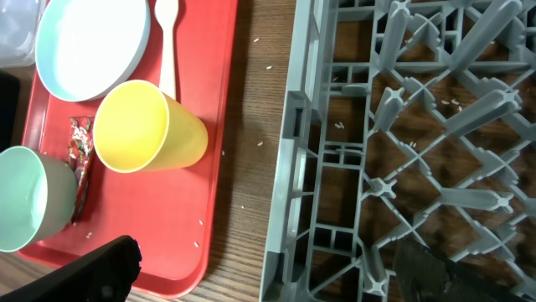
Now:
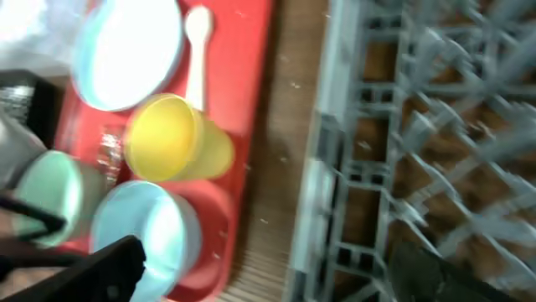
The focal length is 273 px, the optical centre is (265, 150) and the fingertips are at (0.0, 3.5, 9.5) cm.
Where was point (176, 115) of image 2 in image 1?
[146, 102]
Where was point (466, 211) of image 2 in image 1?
[438, 185]
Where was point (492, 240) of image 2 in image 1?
[462, 210]
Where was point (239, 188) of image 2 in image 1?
[215, 175]
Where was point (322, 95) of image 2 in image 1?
[291, 72]
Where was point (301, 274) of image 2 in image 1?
[279, 255]
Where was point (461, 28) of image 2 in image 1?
[429, 3]
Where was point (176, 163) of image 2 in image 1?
[148, 152]
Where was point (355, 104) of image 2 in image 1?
[327, 84]
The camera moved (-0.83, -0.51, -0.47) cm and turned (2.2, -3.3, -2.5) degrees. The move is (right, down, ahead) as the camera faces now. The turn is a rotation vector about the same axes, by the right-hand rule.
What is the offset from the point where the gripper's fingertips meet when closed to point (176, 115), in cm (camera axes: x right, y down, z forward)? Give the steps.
Same point in image 1: (146, 102)
Lens distortion: small
Corrected for the turn = (146, 102) rotated by (-2.2, 3.3, 2.5) degrees = (167, 109)
Parallax in x = 167 - 176 = -9 px, too small to triangulate
Estimated depth ≈ 26.0 cm
Right of the camera = (x - centre x) · depth / focal length = (176 - 265) · 26.0 / 273 = -8.5 cm
Down from the camera = (y - centre y) · depth / focal length = (115 - 150) · 26.0 / 273 = -3.3 cm
Offset = (right, down, depth) - fingertips = (-8.5, -3.3, 26.0) - (0.0, 3.5, 9.5) = (-8.5, -6.8, 16.5) cm
Is that point where the fingertips would close? no
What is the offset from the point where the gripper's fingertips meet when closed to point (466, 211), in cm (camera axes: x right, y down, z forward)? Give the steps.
Same point in image 1: (438, 185)
Lens distortion: small
Corrected for the turn = (438, 185) rotated by (-2.2, 3.3, 2.5) degrees = (460, 206)
Parallax in x = 460 - 466 = -6 px, too small to triangulate
Estimated depth ≈ 20.0 cm
Right of the camera ≈ 15.0 cm
Down from the camera ≈ 4.6 cm
Offset = (right, down, depth) - fingertips = (15.0, 4.6, 20.0) - (0.0, 3.5, 9.5) = (15.0, 1.1, 10.5) cm
Is that point where the fingertips would close? no
